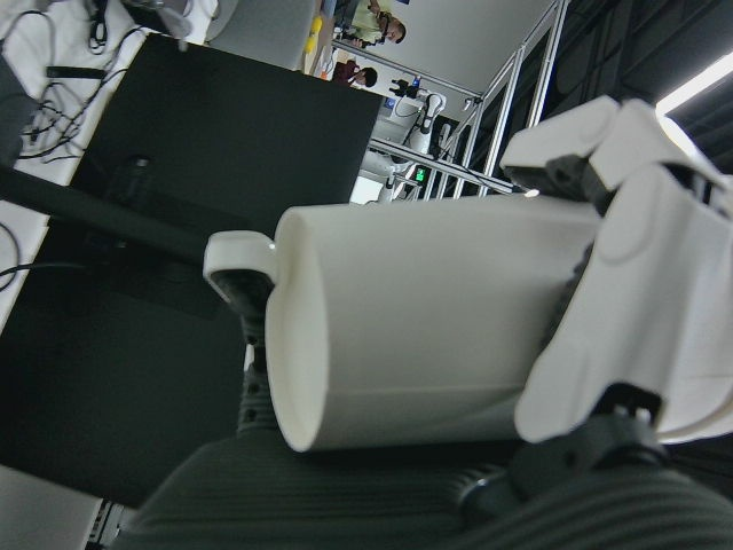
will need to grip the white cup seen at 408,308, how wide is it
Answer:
I'd say 7.1 centimetres.
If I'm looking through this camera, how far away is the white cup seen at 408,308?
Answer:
The white cup seen at 408,308 sits about 11.0 centimetres away.
